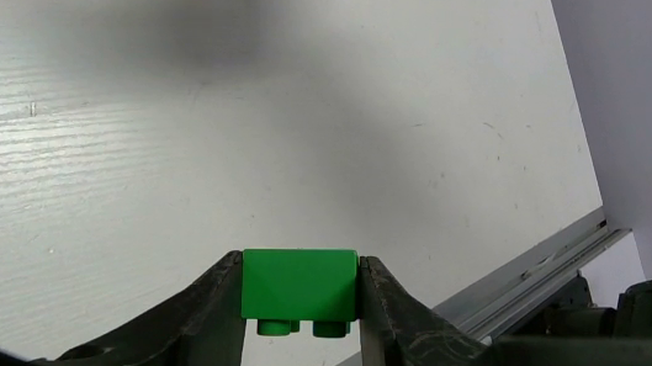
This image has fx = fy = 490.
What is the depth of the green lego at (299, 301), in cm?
14.3
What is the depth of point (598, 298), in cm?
60.8
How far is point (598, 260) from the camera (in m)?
0.623
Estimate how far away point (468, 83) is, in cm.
49.5
